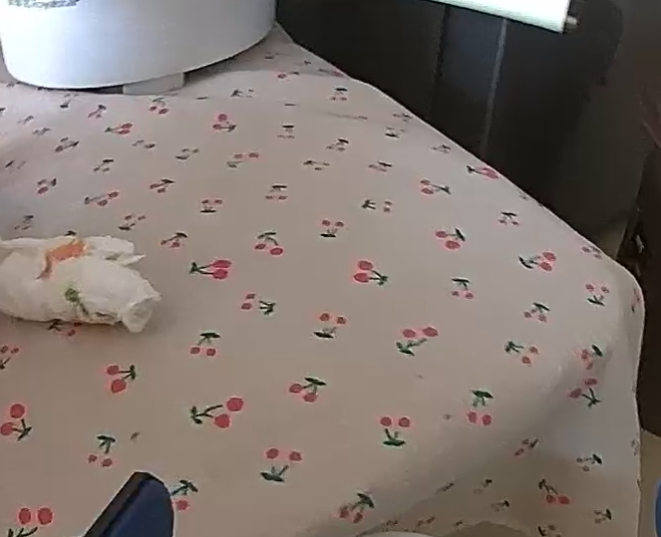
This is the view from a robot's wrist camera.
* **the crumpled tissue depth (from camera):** 0.221 m
